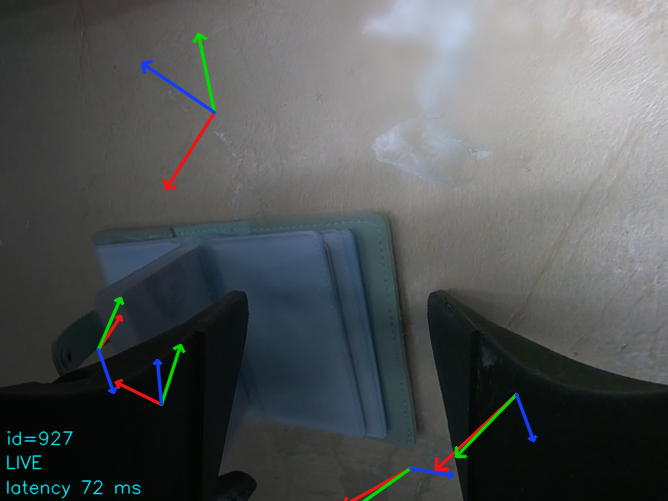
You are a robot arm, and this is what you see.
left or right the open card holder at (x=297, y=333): left
